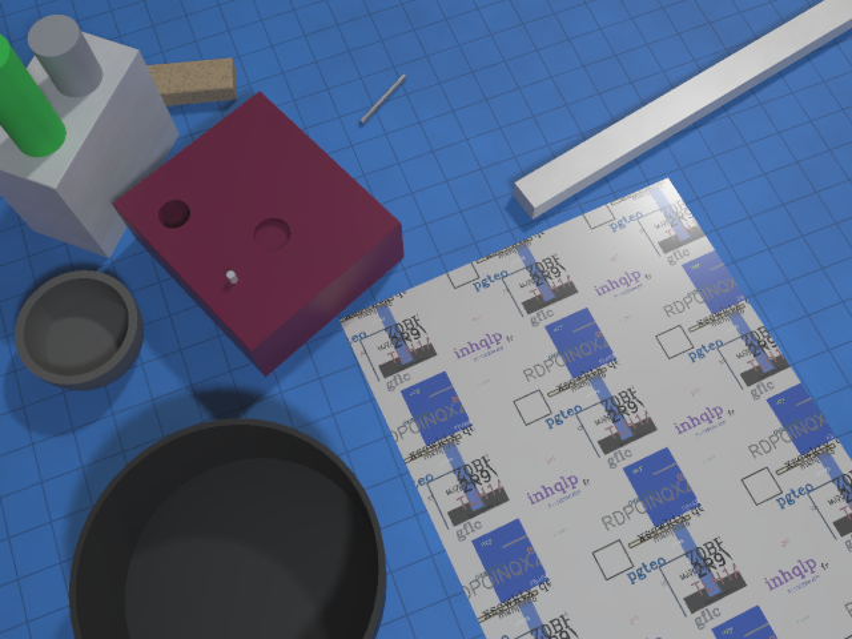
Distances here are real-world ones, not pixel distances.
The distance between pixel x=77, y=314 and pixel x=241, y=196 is 113 mm.
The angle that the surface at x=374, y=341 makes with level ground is 0 deg.
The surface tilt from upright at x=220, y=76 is 90 deg.
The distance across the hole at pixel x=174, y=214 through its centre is 17 mm.
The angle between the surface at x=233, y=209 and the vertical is 90 deg.
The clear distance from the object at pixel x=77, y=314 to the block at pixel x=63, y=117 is 20 mm.
